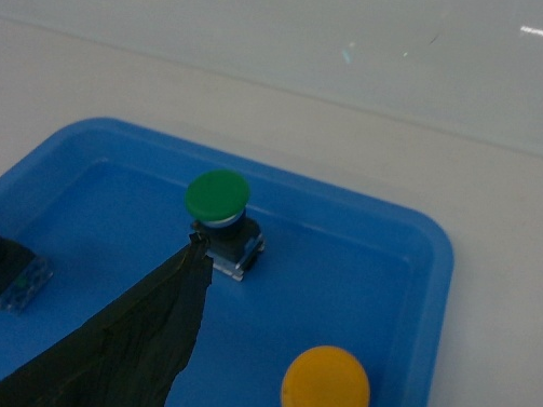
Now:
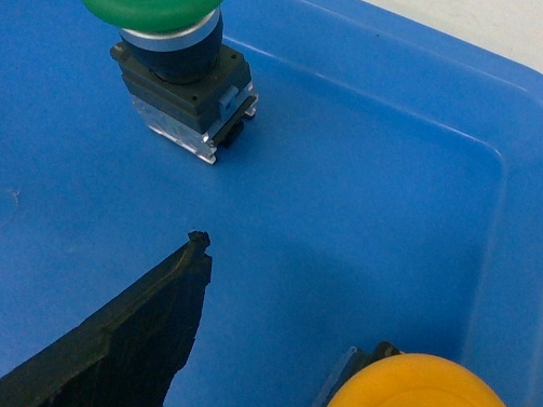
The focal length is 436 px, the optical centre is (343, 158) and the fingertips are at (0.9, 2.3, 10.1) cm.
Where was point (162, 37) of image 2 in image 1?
[218, 222]
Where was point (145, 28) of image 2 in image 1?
[211, 220]
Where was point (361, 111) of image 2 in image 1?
[326, 242]
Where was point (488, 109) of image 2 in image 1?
[396, 236]
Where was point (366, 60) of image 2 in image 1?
[326, 214]
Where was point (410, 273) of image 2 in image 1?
[355, 335]
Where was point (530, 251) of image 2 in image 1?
[416, 313]
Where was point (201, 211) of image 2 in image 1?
[234, 307]
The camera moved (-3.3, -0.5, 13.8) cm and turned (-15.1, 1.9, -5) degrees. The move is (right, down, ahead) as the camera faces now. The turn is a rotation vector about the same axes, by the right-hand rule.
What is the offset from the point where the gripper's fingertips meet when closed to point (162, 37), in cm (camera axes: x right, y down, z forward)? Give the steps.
Same point in image 1: (218, 222)
Lens distortion: small
With the camera's turn undone = (218, 222) rotated by (15.1, -1.9, 5) degrees = (202, 95)
Parallax in y = 95 - 37 = 58 px
Pixels from centre = 95 - 158 = -63 px
Depth = (focal length * move down - pixels from centre * move ahead) / parallax = (436 * (-0.5) - (-63) * 13.8) / 58 = (-218 - (-869.4)) / 58 = 651.4 / 58 = 11.2 cm
Right of the camera = (x - centre x) * depth / focal length = (162 - 343) * 11.2 / 436 = -4.6 cm
Down from the camera = (y - centre y) * depth / focal length = (37 - 158) * 11.2 / 436 = -3.1 cm
From the fingertips = (right, down, depth) - fingertips = (-4.6, -3.1, 11.2) - (0.9, 2.3, 10.1) = (-5.5, -5.4, 1.1) cm
Between the fingers? no
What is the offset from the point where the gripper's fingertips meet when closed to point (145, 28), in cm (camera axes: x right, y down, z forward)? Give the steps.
Same point in image 1: (211, 220)
Lens distortion: small
With the camera's turn undone = (211, 220) rotated by (15.1, -1.9, 5) degrees = (195, 92)
Parallax in y = 92 - 28 = 64 px
Pixels from centre = 92 - 158 = -66 px
Depth = (focal length * move down - pixels from centre * move ahead) / parallax = (436 * (-0.5) - (-66) * 13.8) / 64 = (-218 - (-910.8)) / 64 = 692.8 / 64 = 10.8 cm
Right of the camera = (x - centre x) * depth / focal length = (145 - 343) * 10.8 / 436 = -4.9 cm
Down from the camera = (y - centre y) * depth / focal length = (28 - 158) * 10.8 / 436 = -3.2 cm
From the fingertips = (right, down, depth) - fingertips = (-4.9, -3.2, 10.8) - (0.9, 2.3, 10.1) = (-5.8, -5.5, 0.7) cm
Between the fingers? no
